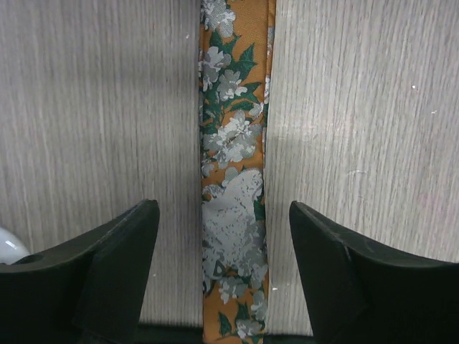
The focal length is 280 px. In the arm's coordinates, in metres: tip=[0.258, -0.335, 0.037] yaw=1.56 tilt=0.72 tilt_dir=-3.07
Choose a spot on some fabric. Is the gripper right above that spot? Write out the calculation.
Fabric: at (237, 26)
Going straight down, the gripper lands at: (223, 208)
Offset right in the image ≈ 0.007 m
Offset up in the image ≈ 0.089 m
Image right, in the arm's axes = (cos(yaw), sin(yaw)) = (cos(1.56), sin(1.56)) = (0.011, 1.000)
Image up, in the arm's axes = (-sin(yaw), cos(yaw)) = (-1.000, 0.011)
Move = offset right × image right + offset up × image up = 0.007 × (0.011, 1.000) + 0.089 × (-1.000, 0.011) = (-0.089, 0.008) m
New position = tip + move = (0.258, -0.335) + (-0.089, 0.008) = (0.169, -0.327) m
Distance to move = √((-0.089)² + 0.008²) = 0.089 m
Lined up (within 0.02 m)? 0.089 ≥ 0.02, so no
